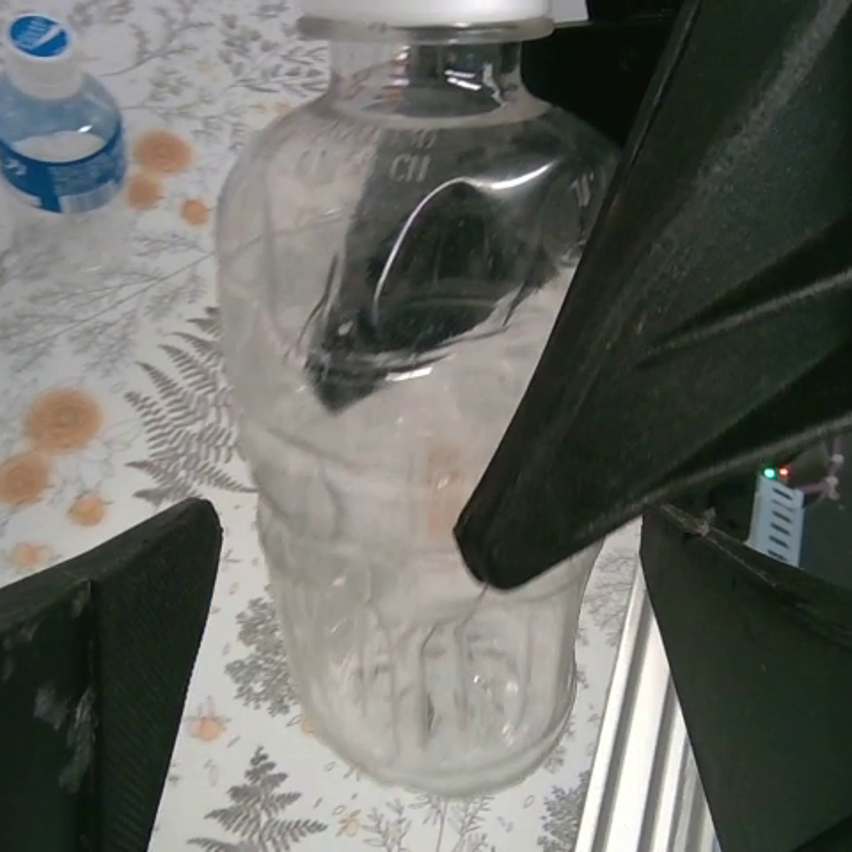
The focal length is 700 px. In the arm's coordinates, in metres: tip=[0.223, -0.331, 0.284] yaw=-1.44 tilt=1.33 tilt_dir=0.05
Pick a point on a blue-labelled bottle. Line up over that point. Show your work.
Blue-labelled bottle: pixel (52, 125)
Where the gripper would land: (426, 515)
Offset right in the image ≈ -0.148 m
Offset up in the image ≈ 0.228 m
Image right, in the arm's axes = (cos(yaw), sin(yaw)) = (cos(-1.44), sin(-1.44)) = (0.130, -0.991)
Image up, in the arm's axes = (-sin(yaw), cos(yaw)) = (0.991, 0.130)
Move = offset right × image right + offset up × image up = -0.148 × (0.130, -0.991) + 0.228 × (0.991, 0.130) = (0.207, 0.176) m
Target = tip + move = (0.223, -0.331) + (0.207, 0.176) = (0.430, -0.155) m
Distance to move = √(0.207² + 0.176²) = 0.272 m
Already lined up (within 0.02 m)? 0.272 ≥ 0.02, so no
